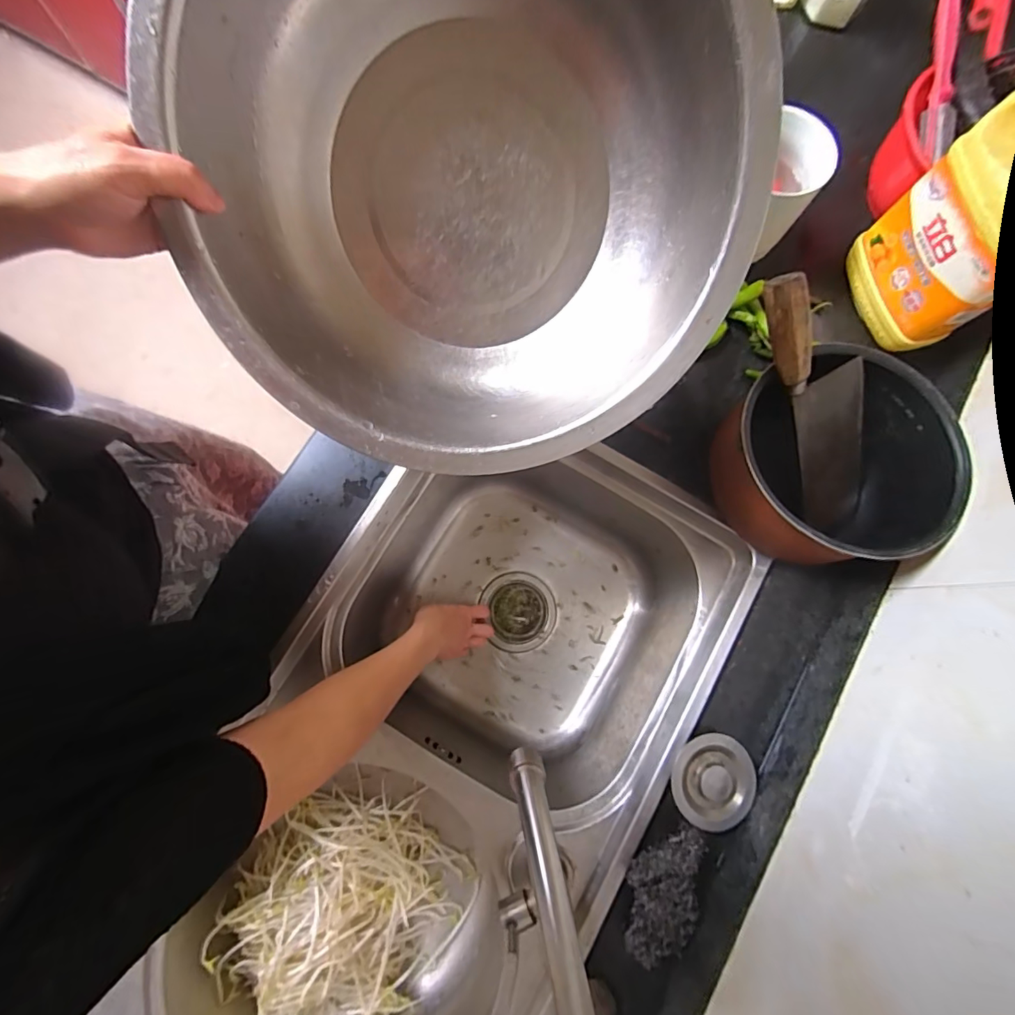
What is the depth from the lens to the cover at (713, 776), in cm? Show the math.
Edge pixels: (713, 732), (713, 833)
Real size parallel to the image plane ≈ 9.7 cm
Size in the image = 833 − 732 = 101 px
Focal length ≈ 490 px
Distance from the camera = focal length × real size ÷ size in the image = 490 × 9.7 ÷ 101 = 47.1 cm
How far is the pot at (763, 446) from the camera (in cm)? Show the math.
Edge pixels: (709, 455), (970, 455)
Real size parallel to the image plane ≈ 26.2 cm
Size in the image = 970 − 709 = 261 px
Distance from the camera = focal length × real size ÷ size in the image = 490 × 26.2 ÷ 261 = 49.2 cm
